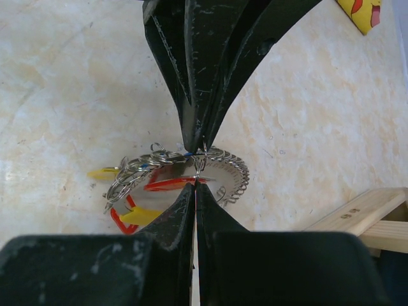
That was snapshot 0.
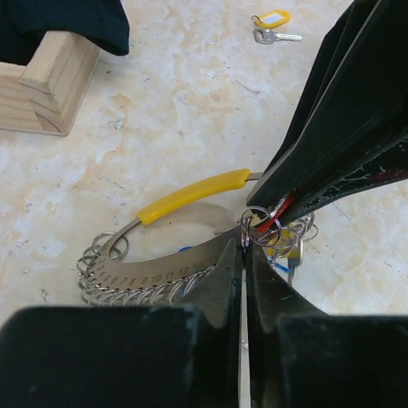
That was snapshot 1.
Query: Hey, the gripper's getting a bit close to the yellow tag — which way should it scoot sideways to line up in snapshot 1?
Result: Right
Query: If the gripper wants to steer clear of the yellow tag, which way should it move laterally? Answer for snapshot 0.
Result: Right
